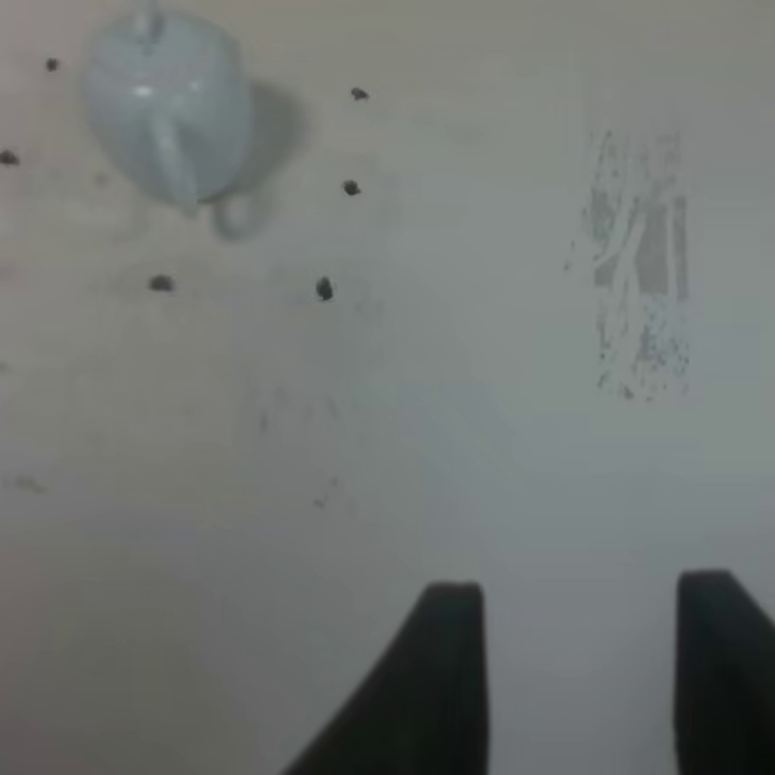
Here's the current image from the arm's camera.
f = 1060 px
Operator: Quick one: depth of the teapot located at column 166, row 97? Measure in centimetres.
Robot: 44.5 cm.
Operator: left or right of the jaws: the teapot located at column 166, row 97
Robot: Left.
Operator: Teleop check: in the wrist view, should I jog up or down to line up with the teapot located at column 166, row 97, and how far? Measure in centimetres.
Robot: Up by 0.5 cm.
